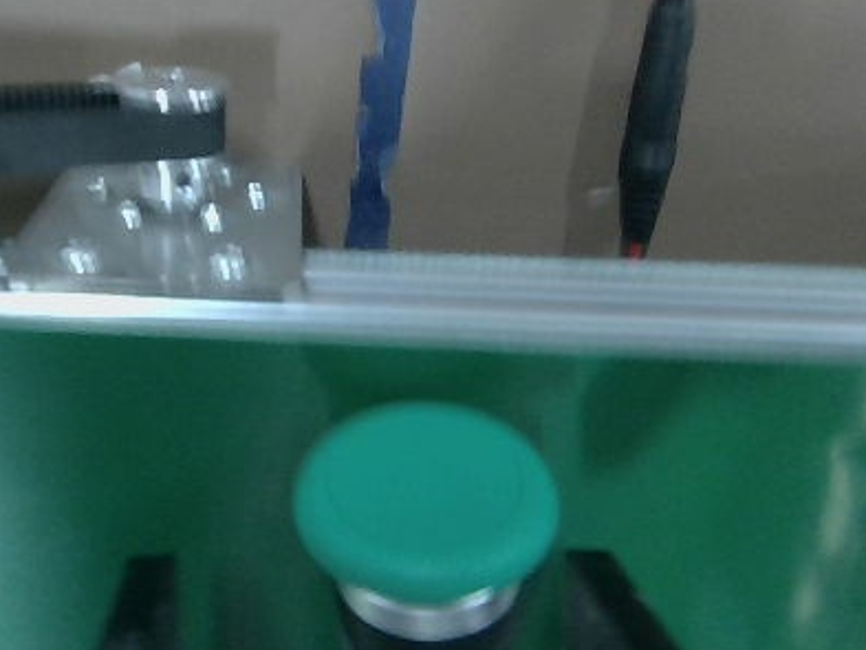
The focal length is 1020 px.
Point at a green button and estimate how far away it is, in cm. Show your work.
Pixel: (424, 501)
Endpoints: (294, 502), (556, 502)
Apparent span = 556 − 294 = 262 px
True span ≈ 4.2 cm
Distance from the camera = focal length × true span ÷ apparent span = 1020 × 4.2 ÷ 262 = 16.4 cm
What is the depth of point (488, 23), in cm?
23.0
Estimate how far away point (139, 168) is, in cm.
19.7
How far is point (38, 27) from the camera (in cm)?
23.1
